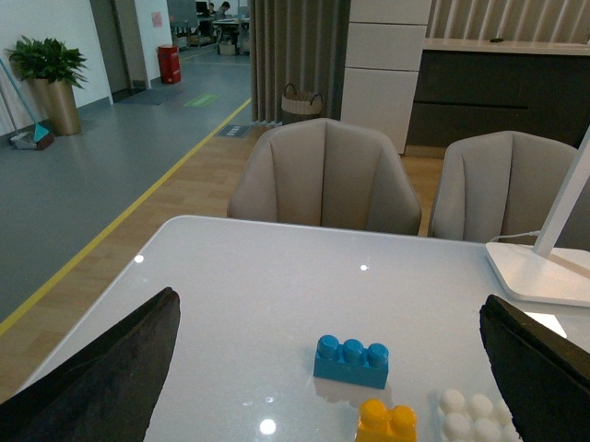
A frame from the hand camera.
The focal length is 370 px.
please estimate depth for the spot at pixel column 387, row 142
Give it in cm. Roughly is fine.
87 cm
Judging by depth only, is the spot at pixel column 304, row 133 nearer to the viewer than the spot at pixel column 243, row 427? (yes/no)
no
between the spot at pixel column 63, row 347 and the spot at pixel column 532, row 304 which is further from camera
the spot at pixel column 532, row 304
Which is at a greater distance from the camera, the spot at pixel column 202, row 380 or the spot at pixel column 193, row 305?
the spot at pixel column 193, row 305
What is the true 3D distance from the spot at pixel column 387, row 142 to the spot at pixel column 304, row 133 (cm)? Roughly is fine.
20 cm
